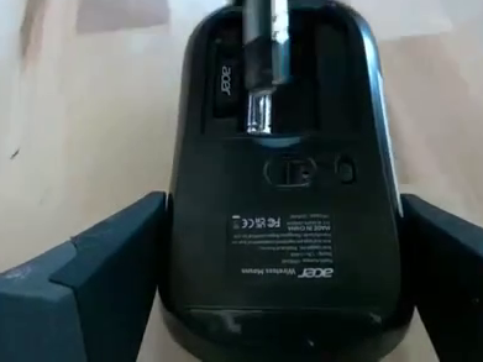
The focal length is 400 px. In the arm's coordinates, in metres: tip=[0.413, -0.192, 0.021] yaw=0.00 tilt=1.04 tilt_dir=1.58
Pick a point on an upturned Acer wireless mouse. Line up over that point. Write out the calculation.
Upturned Acer wireless mouse: pixel (277, 214)
Spot straight below the gripper: (282, 213)
Offset right in the image ≈ -0.003 m
Offset up in the image ≈ -0.009 m
Image right, in the arm's axes = (cos(yaw), sin(yaw)) = (cos(0.00), sin(0.00)) = (1.000, 0.000)
Image up, in the arm's axes = (-sin(yaw), cos(yaw)) = (0.000, 1.000)
Move = offset right × image right + offset up × image up = -0.003 × (1.000, 0.000) + (-0.009) × (0.000, 1.000) = (-0.003, -0.009) m
New position = tip + move = (0.413, -0.192) + (-0.003, -0.009) = (0.410, -0.201) m
Length of the move = √((-0.003)² + (-0.009)²) = 0.009 m
Lined up before the move (within 0.02 m)? 0.009 < 0.02, so yes
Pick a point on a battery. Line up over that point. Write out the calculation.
Battery: pixel (264, 51)
Spot straight below the gripper: (282, 213)
Offset right in the image ≈ -0.004 m
Offset up in the image ≈ 0.031 m
Image right, in the arm's axes = (cos(yaw), sin(yaw)) = (cos(0.00), sin(0.00)) = (1.000, 0.000)
Image up, in the arm's axes = (-sin(yaw), cos(yaw)) = (0.000, 1.000)
Move = offset right × image right + offset up × image up = -0.004 × (1.000, 0.000) + 0.031 × (0.000, 1.000) = (-0.004, 0.031) m
New position = tip + move = (0.413, -0.192) + (-0.004, 0.031) = (0.409, -0.161) m
Length of the move = √((-0.004)² + 0.031²) = 0.031 m
Lined up before the move (within 0.02 m)? 0.031 ≥ 0.02, so no
